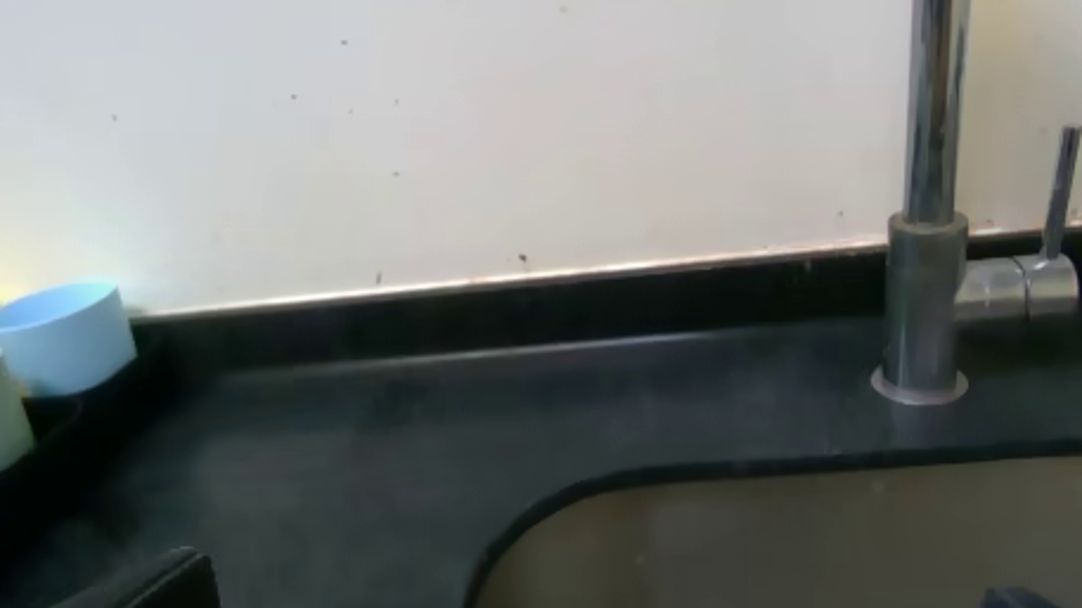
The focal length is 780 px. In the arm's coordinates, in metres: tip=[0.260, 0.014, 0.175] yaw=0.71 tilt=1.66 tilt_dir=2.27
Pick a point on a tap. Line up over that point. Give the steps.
Tap: pixel (924, 304)
Going straight down, the gripper lands: below the image
Error right in the image ≈ 0.122 m
Error up in the image ≈ 0.278 m
Image right, in the arm's axes = (cos(yaw), sin(yaw)) = (cos(0.71), sin(0.71)) = (0.758, 0.652)
Image up, in the arm's axes = (-sin(yaw), cos(yaw)) = (-0.652, 0.758)
Move = error right × image right + error up × image up = 0.122 × (0.758, 0.652) + 0.278 × (-0.652, 0.758) = (-0.089, 0.290) m
Target = tip + move = (0.260, 0.014) + (-0.089, 0.290) = (0.171, 0.304) m
Distance to move = √((-0.089)² + 0.290²) = 0.303 m
Lined up before the move (within 0.02 m)? 0.303 ≥ 0.02, so no
